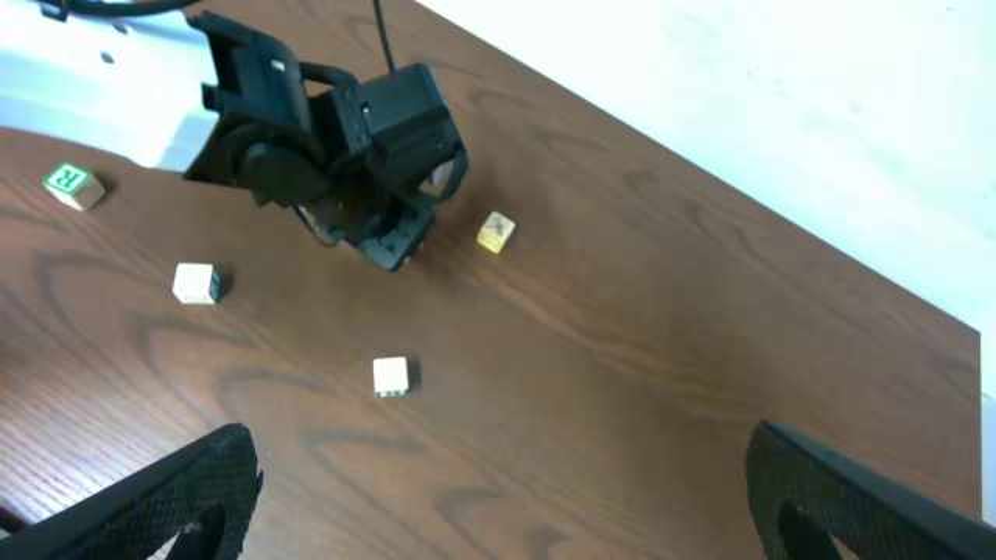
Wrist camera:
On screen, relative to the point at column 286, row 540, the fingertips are higher.
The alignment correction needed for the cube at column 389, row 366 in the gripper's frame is 10.1 cm to the left and 20.5 cm down.
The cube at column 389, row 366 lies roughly 40.1 cm from the fingertips.
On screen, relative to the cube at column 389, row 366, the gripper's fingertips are lower.
